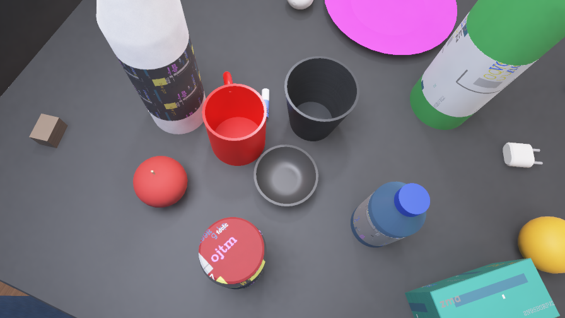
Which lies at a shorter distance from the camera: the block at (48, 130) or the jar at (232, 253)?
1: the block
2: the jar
2
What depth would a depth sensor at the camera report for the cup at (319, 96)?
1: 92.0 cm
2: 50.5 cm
2
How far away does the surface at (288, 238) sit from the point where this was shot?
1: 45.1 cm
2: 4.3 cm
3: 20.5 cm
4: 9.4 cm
1
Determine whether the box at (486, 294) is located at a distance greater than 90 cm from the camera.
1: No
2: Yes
1
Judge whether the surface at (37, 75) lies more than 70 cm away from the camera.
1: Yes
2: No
2
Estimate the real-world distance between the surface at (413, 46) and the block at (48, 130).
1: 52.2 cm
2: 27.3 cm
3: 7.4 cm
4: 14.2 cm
1
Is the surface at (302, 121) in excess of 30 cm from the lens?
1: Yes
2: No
1
